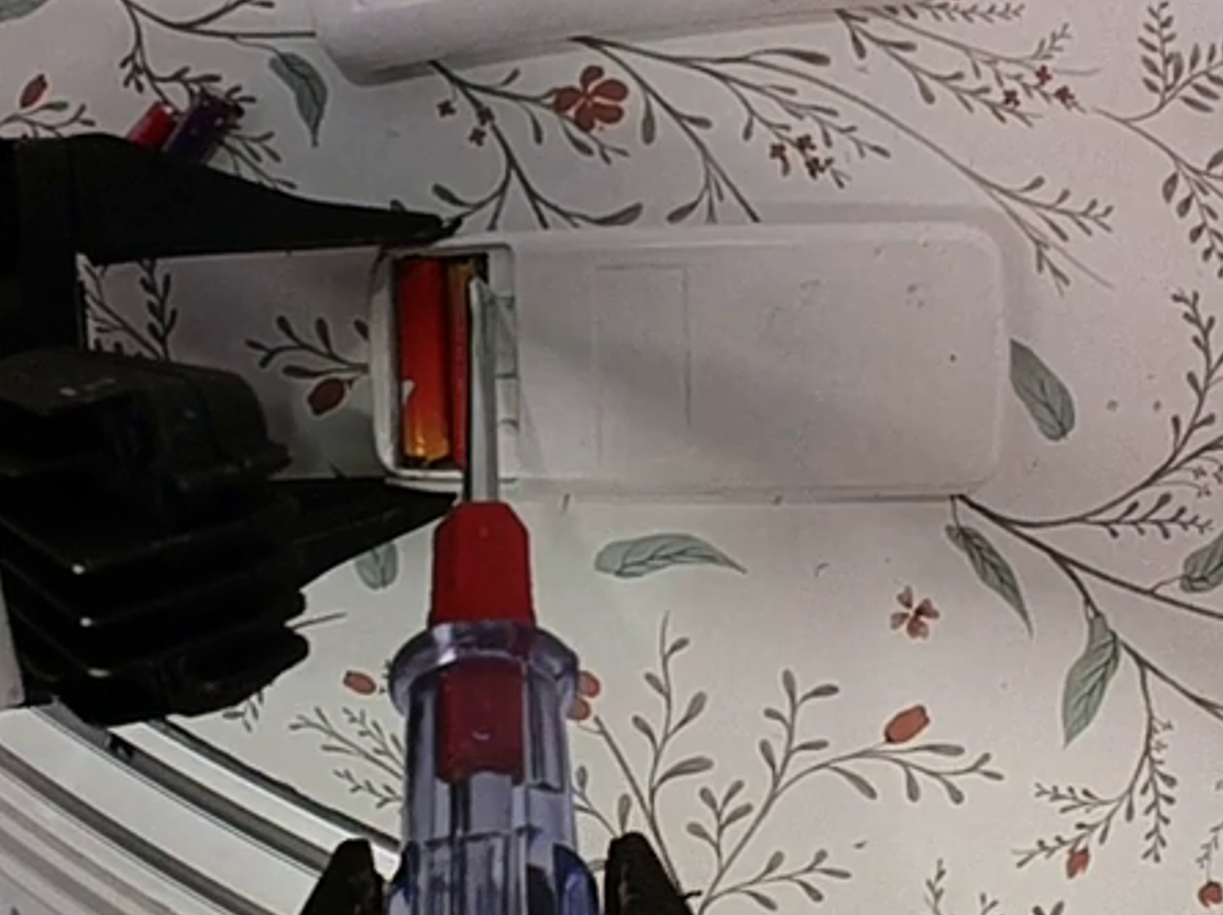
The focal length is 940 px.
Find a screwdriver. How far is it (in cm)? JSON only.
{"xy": [493, 908], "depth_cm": 7.7}
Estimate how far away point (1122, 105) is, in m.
0.166
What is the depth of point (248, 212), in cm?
16.0
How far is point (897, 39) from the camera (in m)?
0.180
